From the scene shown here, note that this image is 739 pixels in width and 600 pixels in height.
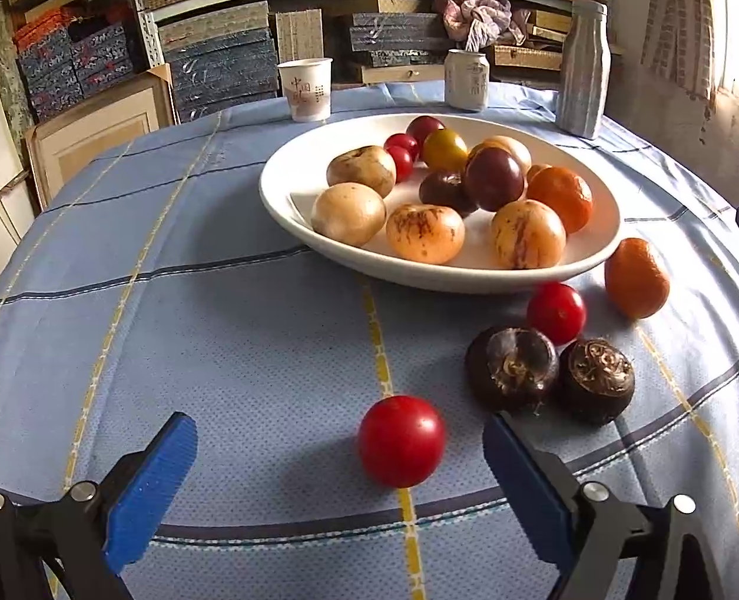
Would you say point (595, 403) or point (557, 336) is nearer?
point (595, 403)

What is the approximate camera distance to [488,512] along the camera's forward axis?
0.370 ft

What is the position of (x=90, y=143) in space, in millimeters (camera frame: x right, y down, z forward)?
(-966, -576, 911)

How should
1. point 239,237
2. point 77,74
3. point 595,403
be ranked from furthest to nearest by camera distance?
1. point 77,74
2. point 239,237
3. point 595,403

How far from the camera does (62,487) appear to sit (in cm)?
10.8

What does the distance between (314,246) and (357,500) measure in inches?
4.57

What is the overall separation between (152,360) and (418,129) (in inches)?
10.61

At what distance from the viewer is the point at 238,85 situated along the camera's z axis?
107.5 cm

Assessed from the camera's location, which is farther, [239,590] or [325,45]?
[325,45]

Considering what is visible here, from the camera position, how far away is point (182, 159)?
1.232 feet

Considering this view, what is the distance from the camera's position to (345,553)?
104mm

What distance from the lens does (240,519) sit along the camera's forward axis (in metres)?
0.11

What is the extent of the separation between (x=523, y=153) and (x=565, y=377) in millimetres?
206

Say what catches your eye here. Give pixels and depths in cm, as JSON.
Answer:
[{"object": "table", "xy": [227, 342], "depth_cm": 17.5}]

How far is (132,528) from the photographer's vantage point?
57 millimetres

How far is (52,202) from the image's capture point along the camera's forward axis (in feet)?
1.08

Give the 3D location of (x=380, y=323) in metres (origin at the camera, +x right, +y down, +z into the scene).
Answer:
(0.006, 0.012, 0.181)

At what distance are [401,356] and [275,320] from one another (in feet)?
0.22
